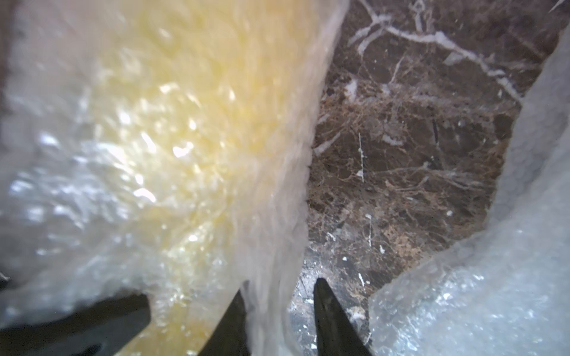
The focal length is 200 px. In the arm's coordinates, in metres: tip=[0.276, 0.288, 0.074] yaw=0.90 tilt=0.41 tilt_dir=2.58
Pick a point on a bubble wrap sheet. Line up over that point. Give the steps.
Bubble wrap sheet: pixel (481, 300)
Spot straight below the gripper: (288, 241)
Offset right in the image ≈ 0.146 m
Offset up in the image ≈ -0.037 m
Image right, in the arm's axes = (cos(yaw), sin(yaw)) = (cos(0.90), sin(0.90)) = (0.622, 0.783)
Image up, in the arm's axes = (-sin(yaw), cos(yaw)) = (-0.783, 0.622)
Move = offset right × image right + offset up × image up = 0.146 × (0.622, 0.783) + (-0.037) × (-0.783, 0.622) = (0.120, 0.091) m
New position = tip + move = (0.276, 0.288) + (0.120, 0.091) = (0.396, 0.379) m
Length of the move = √(0.120² + 0.091²) = 0.151 m
Lined up before the move (within 0.02 m)? 0.151 ≥ 0.02, so no
